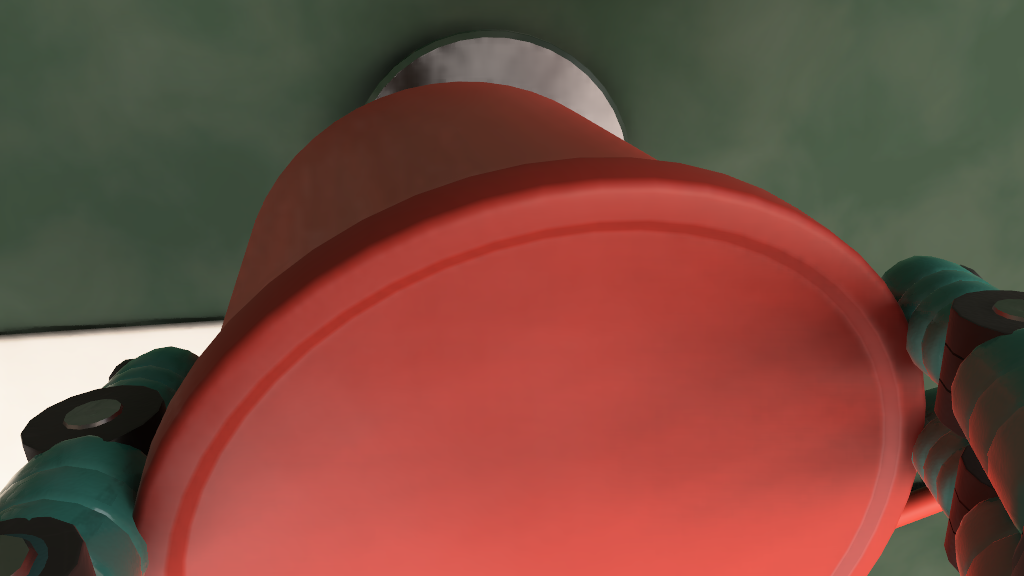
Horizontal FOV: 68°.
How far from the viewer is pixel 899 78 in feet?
0.91

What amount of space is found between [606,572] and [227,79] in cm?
21.0

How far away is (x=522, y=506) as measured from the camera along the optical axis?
0.364 feet

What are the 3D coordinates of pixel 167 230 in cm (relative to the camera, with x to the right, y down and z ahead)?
(-12.5, -2.1, 27.4)

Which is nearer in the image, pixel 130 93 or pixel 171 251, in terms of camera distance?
pixel 130 93

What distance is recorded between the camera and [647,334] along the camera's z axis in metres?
0.10

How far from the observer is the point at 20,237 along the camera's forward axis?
0.27 meters

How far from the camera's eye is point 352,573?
4.29 inches

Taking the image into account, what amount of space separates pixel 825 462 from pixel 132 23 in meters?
0.24

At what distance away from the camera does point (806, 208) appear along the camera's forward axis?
292 mm

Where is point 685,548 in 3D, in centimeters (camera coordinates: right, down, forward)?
(2.9, 4.3, 12.5)

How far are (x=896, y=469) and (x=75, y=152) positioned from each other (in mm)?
265

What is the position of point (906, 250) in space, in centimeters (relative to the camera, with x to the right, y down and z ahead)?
(15.8, -1.5, 30.3)

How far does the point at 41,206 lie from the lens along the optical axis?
267 millimetres

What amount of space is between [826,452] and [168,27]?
0.24 meters

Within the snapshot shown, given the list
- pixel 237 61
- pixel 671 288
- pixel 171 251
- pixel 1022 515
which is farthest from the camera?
pixel 171 251

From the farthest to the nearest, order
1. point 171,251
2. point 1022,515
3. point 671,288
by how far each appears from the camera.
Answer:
point 171,251 > point 671,288 > point 1022,515

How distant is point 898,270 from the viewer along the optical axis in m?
0.12

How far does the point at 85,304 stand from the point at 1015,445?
0.962 feet

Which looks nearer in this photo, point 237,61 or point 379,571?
point 379,571

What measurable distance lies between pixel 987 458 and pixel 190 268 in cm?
26.2

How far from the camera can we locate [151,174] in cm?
26.6

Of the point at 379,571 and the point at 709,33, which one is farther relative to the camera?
the point at 709,33
